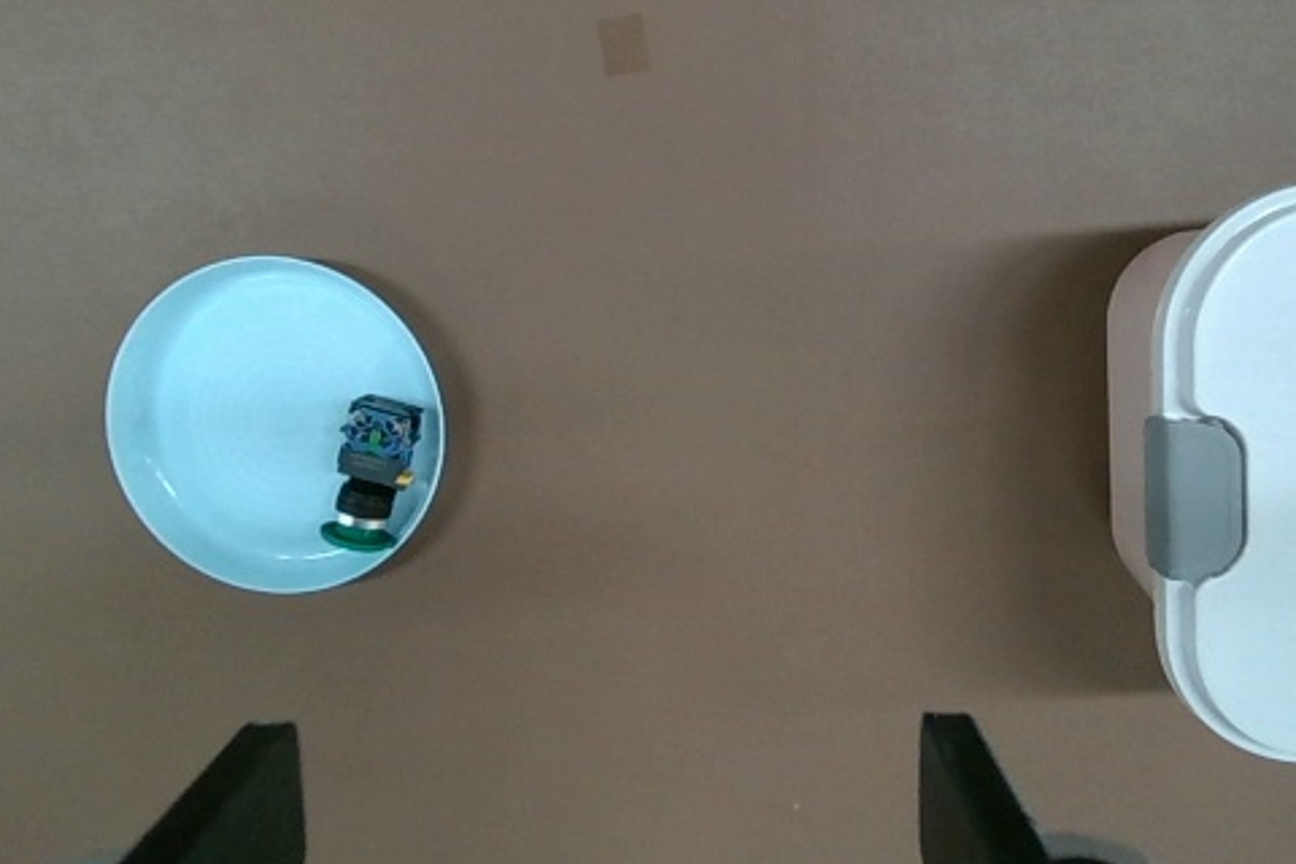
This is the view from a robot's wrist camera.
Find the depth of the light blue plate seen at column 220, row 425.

approx. 57.7 cm

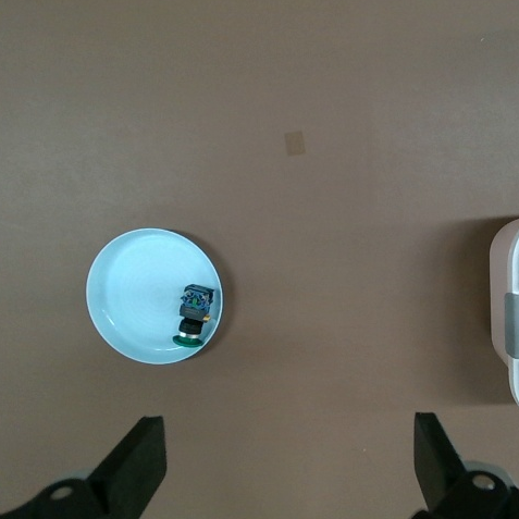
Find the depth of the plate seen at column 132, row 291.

approx. 57.6 cm

